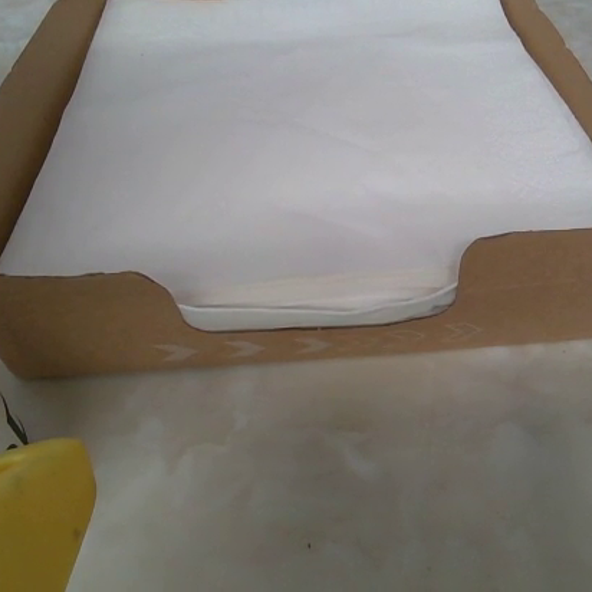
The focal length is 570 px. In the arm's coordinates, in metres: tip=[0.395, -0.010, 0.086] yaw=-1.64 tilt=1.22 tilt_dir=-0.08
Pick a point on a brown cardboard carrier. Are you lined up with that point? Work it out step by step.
Brown cardboard carrier: pixel (543, 286)
Where the gripper would land if lowered straight down: (368, 586)
Gap right in the picture ≈ 0.054 m
Gap up in the picture ≈ 0.074 m
Picture right, in the arm's axes = (cos(yaw), sin(yaw)) = (cos(-1.64), sin(-1.64)) = (-0.069, -0.998)
Picture up, in the arm's axes = (-sin(yaw), cos(yaw)) = (0.998, -0.069)
Move = gap right × picture right + gap up × picture up = 0.054 × (-0.069, -0.998) + 0.074 × (0.998, -0.069) = (0.070, -0.059) m
Target = tip + move = (0.395, -0.010) + (0.070, -0.059) = (0.465, -0.069) m
Length of the move = √(0.070² + (-0.059)²) = 0.092 m
Lined up (within 0.02 m)? 0.092 ≥ 0.02, so no
